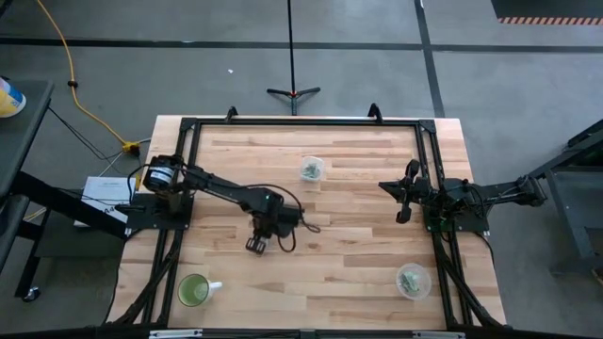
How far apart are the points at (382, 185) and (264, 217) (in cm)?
36.4
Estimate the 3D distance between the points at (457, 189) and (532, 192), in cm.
26.4
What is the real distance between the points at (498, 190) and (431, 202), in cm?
20.1
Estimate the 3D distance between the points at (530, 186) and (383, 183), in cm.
41.5
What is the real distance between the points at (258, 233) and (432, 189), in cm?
53.0
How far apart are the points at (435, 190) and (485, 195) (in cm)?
14.3
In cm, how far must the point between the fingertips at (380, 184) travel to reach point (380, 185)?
0.7
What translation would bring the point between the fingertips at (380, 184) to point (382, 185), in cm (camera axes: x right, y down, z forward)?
0.3, 0.5, -0.9
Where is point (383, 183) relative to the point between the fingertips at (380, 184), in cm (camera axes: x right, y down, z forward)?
0.9, -0.3, -0.7
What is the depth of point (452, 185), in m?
0.786
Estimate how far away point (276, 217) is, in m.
0.801
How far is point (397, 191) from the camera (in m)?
0.874
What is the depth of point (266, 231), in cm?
90.9
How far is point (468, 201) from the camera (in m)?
0.846
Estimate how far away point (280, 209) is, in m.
0.818
